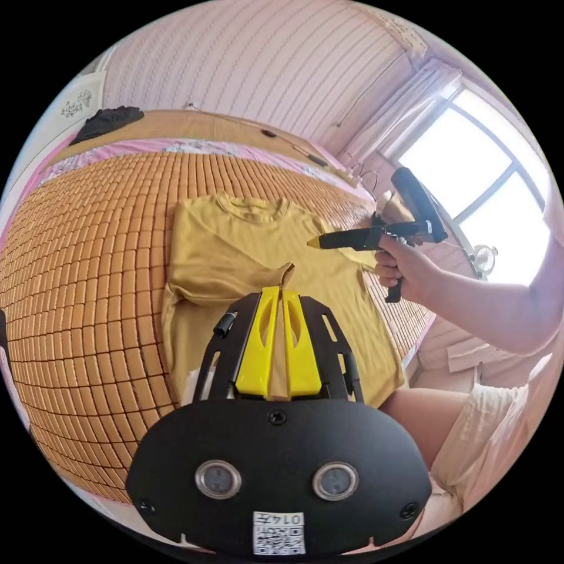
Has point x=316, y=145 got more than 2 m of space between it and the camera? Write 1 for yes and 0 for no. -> 0
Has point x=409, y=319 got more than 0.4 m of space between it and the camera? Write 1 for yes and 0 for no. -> 1
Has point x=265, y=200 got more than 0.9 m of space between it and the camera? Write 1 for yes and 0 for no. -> 0
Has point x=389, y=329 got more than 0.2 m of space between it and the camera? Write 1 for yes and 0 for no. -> 1
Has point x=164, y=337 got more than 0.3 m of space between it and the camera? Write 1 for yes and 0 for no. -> 0
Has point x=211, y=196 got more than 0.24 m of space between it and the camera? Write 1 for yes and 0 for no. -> 1
